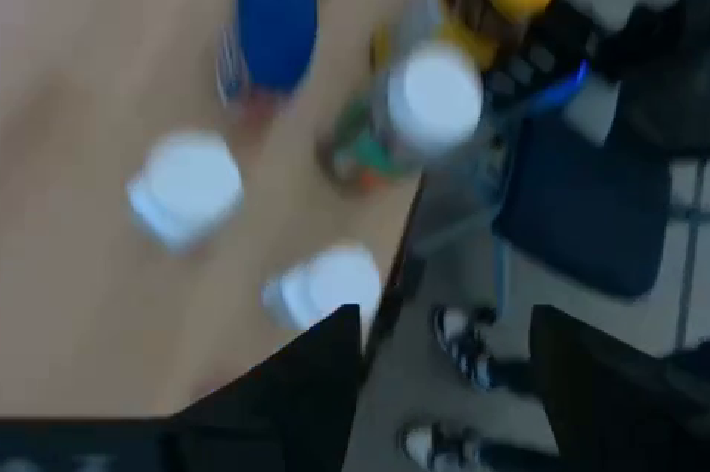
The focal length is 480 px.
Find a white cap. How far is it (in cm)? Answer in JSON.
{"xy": [434, 84], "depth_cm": 25.1}
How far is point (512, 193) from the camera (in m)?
1.011
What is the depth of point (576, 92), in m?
0.778
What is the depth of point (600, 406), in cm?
7.6
